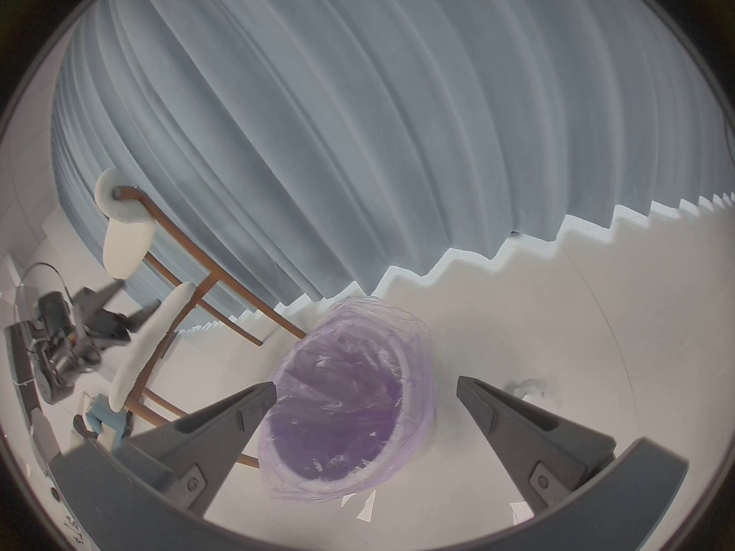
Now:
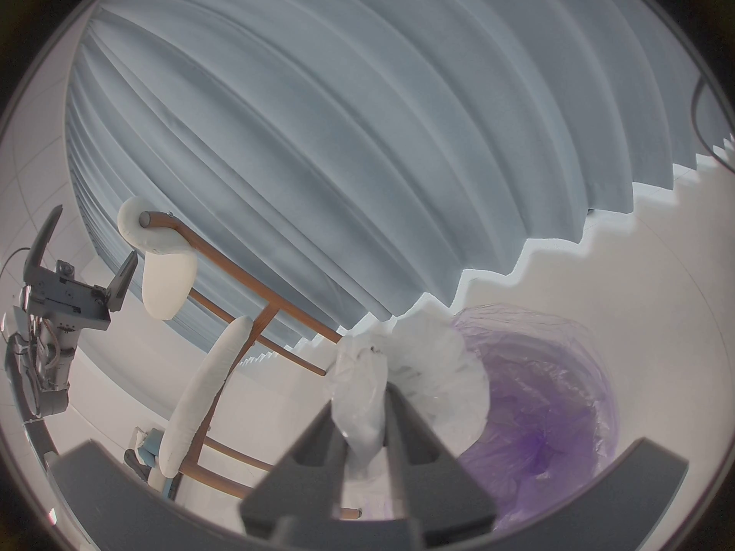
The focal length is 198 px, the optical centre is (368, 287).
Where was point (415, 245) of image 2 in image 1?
[341, 239]
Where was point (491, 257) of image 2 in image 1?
[408, 258]
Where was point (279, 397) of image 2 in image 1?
[219, 364]
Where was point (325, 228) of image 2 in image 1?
[268, 213]
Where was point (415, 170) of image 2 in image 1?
[350, 174]
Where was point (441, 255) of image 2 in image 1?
[366, 250]
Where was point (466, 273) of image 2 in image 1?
[392, 269]
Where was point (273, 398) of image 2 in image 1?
[214, 365]
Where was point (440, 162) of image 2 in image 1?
[368, 172]
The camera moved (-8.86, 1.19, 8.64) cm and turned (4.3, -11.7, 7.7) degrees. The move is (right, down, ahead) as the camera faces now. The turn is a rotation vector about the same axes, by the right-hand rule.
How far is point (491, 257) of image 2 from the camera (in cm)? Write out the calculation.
In image 1: (408, 258)
Lens distortion: too large to triangulate
Depth by eye ≈ 46.3 cm
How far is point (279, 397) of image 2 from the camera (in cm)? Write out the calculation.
In image 1: (219, 364)
Lens distortion: too large to triangulate
Depth by eye ≈ 89.7 cm
